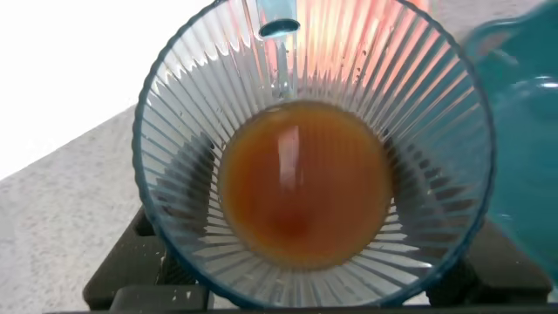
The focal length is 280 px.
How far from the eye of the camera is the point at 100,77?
0.34 meters

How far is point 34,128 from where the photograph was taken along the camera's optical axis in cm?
36.0

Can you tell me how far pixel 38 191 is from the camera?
0.38m

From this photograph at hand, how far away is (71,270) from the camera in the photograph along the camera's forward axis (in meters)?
0.33

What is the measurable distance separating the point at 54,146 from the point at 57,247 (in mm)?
144

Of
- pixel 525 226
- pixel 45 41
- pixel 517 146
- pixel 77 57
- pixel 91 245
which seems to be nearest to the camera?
pixel 525 226

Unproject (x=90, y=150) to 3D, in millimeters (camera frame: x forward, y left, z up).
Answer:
(380, 249, 7)

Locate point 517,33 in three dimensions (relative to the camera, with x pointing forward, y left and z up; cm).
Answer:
(21.8, -19.0, 9.5)

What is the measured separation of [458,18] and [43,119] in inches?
20.15

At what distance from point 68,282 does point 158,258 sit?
349 millimetres

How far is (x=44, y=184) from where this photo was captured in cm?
37.9

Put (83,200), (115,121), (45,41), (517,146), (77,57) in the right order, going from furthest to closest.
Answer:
(115,121)
(83,200)
(77,57)
(45,41)
(517,146)

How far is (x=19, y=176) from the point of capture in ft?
1.30

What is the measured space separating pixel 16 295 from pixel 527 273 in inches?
18.67

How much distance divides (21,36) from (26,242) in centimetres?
25.1

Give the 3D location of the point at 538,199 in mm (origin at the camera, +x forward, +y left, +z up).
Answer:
(238, -226, -37)

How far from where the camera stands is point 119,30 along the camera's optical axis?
30.1cm

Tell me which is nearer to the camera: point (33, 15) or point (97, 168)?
point (33, 15)

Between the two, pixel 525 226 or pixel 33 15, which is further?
pixel 33 15

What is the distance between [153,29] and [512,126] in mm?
379

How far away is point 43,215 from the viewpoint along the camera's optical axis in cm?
36.2

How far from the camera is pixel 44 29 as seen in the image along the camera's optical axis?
273mm

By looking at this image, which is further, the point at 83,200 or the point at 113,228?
the point at 83,200
